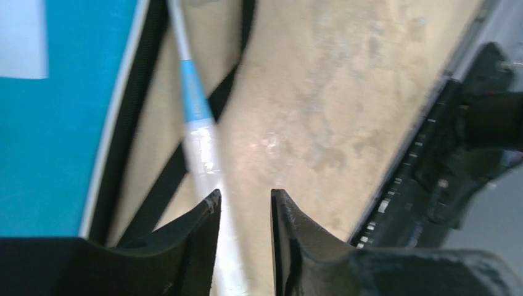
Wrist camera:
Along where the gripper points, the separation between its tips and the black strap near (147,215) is 2 cm.
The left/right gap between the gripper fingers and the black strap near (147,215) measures 8 cm to the left.
